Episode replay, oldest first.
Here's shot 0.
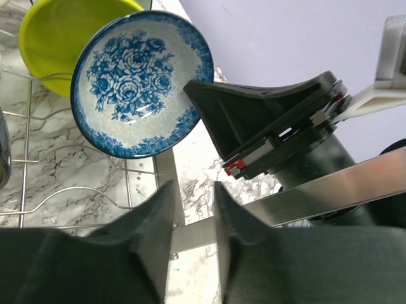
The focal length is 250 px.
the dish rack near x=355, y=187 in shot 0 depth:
12.7 centimetres
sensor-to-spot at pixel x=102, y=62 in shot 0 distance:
19.4 centimetres
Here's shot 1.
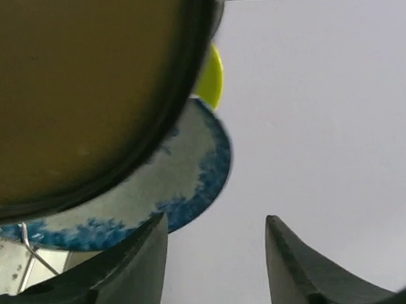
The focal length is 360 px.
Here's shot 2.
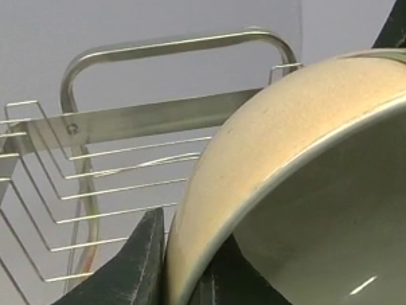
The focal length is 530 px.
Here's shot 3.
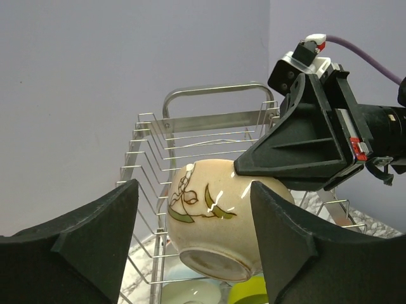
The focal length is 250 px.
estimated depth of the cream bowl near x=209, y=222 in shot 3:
18.1 centimetres
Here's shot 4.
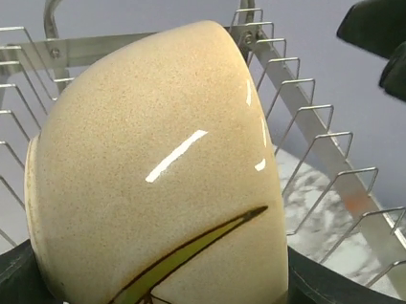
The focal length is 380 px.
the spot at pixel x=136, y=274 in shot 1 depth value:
9.8 centimetres
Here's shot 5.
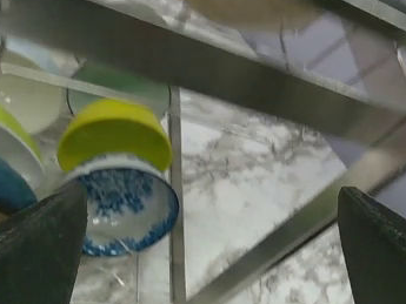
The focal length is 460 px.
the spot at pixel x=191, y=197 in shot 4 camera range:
8.3 centimetres
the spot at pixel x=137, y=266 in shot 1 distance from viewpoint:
9.9 centimetres
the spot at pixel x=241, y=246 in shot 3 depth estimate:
17.5 centimetres
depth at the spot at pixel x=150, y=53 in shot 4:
10.2 centimetres
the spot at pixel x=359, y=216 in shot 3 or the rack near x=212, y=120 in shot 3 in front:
The rack near x=212, y=120 in shot 3
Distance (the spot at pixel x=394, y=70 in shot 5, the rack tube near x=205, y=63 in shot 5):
9.7 centimetres
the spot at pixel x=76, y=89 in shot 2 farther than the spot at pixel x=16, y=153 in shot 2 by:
14.1 centimetres
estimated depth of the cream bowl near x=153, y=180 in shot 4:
8.5 centimetres
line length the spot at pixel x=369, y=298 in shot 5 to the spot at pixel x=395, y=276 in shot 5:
2.3 centimetres
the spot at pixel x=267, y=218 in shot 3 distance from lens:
10.7 centimetres
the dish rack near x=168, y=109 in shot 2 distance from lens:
44.5 centimetres
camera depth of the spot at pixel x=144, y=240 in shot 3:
68.5 centimetres
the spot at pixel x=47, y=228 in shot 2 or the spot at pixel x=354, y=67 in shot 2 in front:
The spot at pixel x=354, y=67 in shot 2
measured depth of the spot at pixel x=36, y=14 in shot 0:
18.0 centimetres
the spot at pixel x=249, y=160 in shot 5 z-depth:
69.5 centimetres
